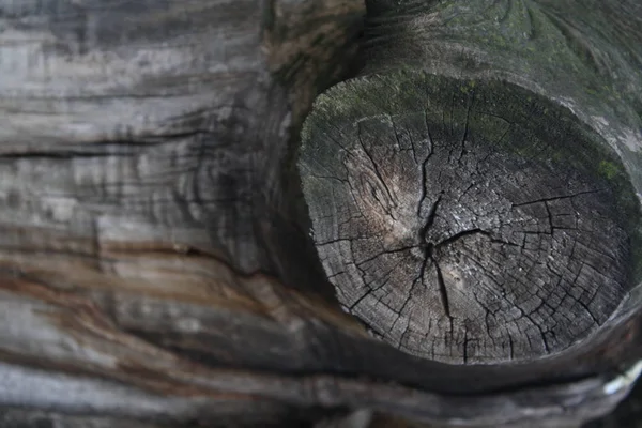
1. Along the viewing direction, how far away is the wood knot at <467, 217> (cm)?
around 35.0cm
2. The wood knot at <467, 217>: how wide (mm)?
around 125mm
